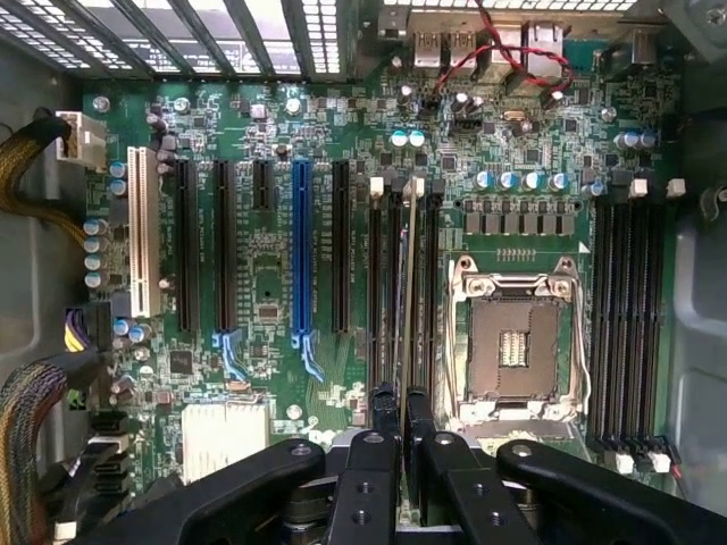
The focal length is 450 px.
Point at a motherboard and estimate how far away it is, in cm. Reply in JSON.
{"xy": [301, 244], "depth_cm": 23.3}
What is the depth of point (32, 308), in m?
0.20
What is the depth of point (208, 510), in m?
0.08
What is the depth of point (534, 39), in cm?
20.7
